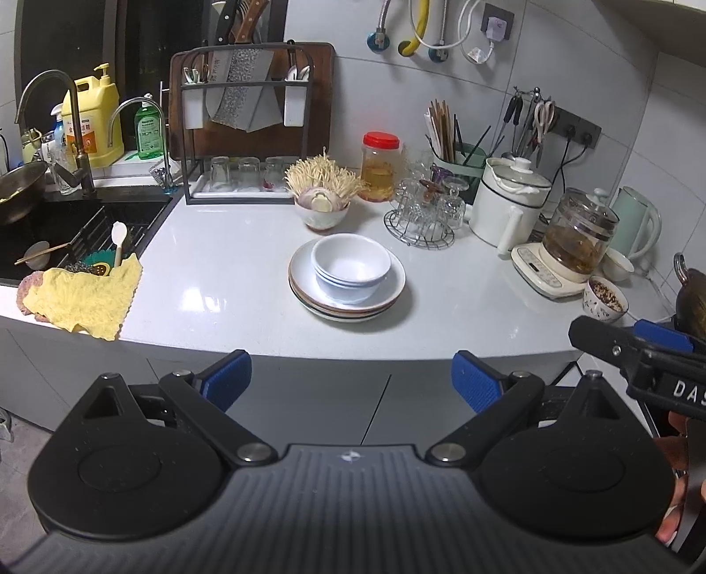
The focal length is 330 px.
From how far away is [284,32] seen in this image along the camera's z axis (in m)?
0.638

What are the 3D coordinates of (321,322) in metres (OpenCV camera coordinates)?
(-0.047, 0.069, 0.507)

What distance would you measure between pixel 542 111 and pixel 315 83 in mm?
579

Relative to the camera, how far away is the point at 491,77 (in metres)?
0.734

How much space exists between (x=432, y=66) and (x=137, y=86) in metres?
0.913

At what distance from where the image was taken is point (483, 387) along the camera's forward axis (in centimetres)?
10.8

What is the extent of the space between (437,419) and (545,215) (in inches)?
30.98

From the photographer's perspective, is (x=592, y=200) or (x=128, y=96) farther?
(x=128, y=96)

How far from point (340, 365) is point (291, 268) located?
0.167m

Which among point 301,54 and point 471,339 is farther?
point 301,54

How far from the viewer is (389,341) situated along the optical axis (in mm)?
496

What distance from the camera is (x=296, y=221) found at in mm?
723

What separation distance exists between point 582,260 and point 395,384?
49.6 centimetres

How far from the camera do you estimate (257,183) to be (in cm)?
79.3

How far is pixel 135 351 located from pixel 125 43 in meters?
0.947

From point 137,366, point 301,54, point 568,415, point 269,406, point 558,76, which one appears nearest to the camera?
point 568,415

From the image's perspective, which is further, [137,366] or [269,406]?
[269,406]

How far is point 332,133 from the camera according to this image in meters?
0.825

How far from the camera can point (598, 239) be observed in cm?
56.3

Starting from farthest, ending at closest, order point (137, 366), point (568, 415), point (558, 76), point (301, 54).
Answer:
point (558, 76) → point (301, 54) → point (137, 366) → point (568, 415)

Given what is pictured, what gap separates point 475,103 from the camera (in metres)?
0.784

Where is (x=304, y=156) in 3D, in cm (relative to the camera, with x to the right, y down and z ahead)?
(-10.6, -27.0, 70.1)

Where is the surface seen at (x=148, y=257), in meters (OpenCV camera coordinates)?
(-0.400, -0.040, 0.563)
